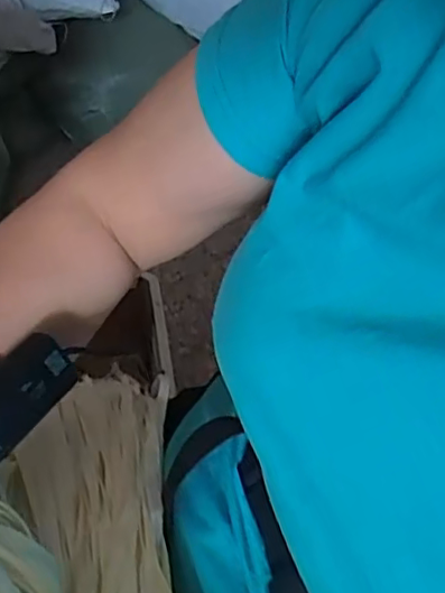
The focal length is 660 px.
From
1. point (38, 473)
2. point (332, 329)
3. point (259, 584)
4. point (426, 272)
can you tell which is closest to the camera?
point (426, 272)

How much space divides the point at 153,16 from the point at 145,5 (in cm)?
2.7

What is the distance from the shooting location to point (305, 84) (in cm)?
24.9

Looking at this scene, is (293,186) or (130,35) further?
(130,35)

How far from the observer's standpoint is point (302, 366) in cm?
24.4

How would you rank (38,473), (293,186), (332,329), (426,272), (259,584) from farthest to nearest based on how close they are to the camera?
(38,473) > (259,584) > (293,186) > (332,329) > (426,272)

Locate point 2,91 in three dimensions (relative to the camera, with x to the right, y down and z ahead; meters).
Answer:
(-0.432, -0.404, 1.247)

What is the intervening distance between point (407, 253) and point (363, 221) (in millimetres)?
22

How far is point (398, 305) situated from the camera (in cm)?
21.8

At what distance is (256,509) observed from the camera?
339mm

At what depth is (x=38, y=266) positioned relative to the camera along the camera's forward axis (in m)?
0.348

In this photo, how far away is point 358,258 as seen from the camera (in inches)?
9.18

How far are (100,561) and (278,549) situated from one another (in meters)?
0.098

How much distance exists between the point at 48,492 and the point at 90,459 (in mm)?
33

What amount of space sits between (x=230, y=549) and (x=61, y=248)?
0.179 meters

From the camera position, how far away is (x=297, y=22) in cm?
24.8

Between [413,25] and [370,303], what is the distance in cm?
9.3

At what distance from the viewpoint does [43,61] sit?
124.2 centimetres

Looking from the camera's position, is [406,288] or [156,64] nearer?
[406,288]

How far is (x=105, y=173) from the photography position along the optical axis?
36.2cm

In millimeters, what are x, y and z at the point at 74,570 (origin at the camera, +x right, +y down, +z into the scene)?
(-77, 140, 350)

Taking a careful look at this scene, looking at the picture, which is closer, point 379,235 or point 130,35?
point 379,235

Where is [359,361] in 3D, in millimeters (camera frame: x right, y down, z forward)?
(46, 21, 227)
